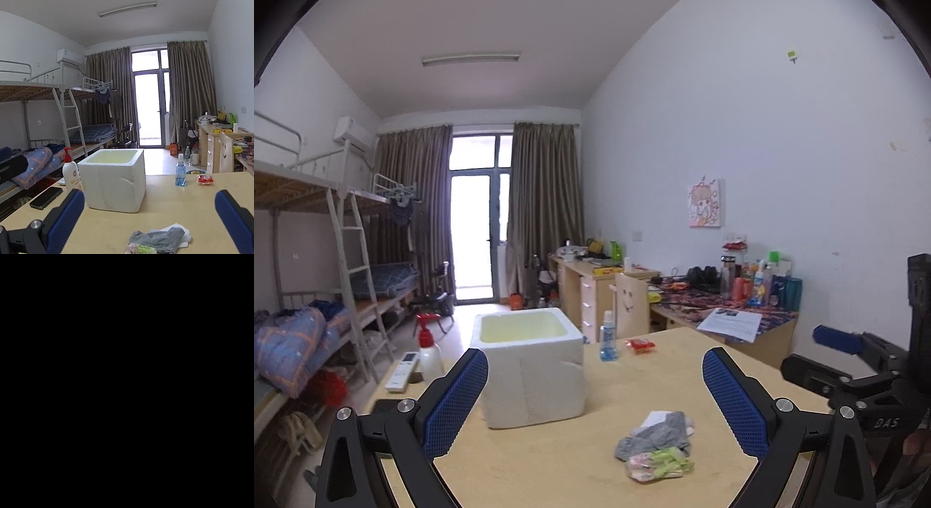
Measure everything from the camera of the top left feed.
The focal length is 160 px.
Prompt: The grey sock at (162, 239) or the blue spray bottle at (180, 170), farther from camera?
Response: The blue spray bottle

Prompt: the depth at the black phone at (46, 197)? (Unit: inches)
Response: 20.8 in

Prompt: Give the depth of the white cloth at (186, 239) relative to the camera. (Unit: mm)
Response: 268 mm

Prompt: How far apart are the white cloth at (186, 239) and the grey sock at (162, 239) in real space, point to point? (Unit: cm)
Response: 6.1 cm

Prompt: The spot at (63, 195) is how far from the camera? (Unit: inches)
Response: 22.3 in

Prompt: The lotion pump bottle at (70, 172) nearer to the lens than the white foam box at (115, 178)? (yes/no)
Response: No

